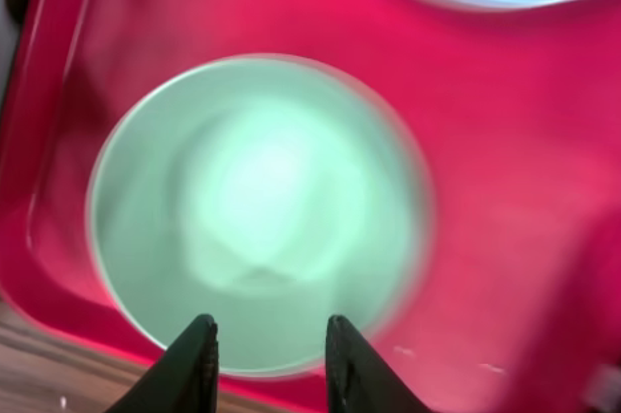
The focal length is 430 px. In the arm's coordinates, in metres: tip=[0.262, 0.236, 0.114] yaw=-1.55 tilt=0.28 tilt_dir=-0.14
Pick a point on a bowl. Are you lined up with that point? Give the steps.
Bowl: at (254, 210)
Where the gripper would land: (261, 211)
Gap right in the picture ~ -0.004 m
Gap up in the picture ~ 0.000 m
Picture right, in the arm's axes = (cos(yaw), sin(yaw)) = (cos(-1.55), sin(-1.55)) = (0.021, -1.000)
Picture up, in the arm's axes = (-sin(yaw), cos(yaw)) = (1.000, 0.021)
Move = gap right * picture right + gap up * picture up = -0.004 * (0.021, -1.000) + 0.000 * (1.000, 0.021) = (0.000, 0.004) m
Target = tip + move = (0.262, 0.236) + (0.000, 0.004) = (0.262, 0.240) m
Distance to move = sqrt(0.000**2 + 0.004**2) = 0.004 m
Lined up (within 0.02 m)? 0.004 < 0.02, so yes
